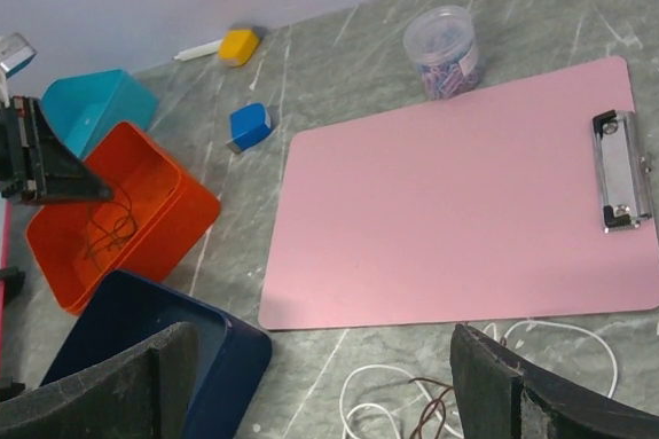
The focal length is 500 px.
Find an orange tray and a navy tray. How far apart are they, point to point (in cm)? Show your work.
Orange tray: pixel (109, 241), depth ≈ 59.8 cm
Navy tray: pixel (135, 306), depth ≈ 51.1 cm
Difference in the image plane ≈ 10.0 cm
Depth difference = 59.8 − 51.1 = 8.7 cm
Straight-line distance = √(difference in the image plane² + depth difference²) = √(10.0² + 8.7²) = 13.3 cm
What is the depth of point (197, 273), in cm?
51.0
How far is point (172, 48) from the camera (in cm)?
70.1
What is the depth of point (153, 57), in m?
0.72
